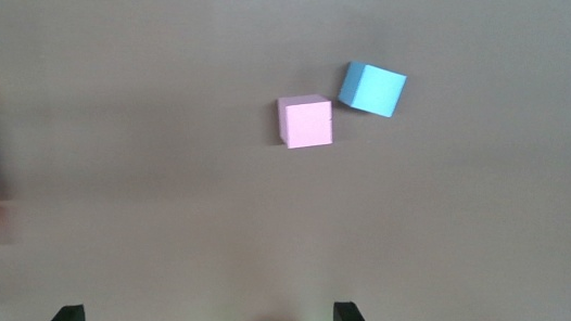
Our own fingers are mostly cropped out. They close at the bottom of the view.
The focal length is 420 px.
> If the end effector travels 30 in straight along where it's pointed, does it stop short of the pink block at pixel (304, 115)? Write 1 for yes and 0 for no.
0
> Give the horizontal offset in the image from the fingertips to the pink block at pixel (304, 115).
right by 10.4 cm
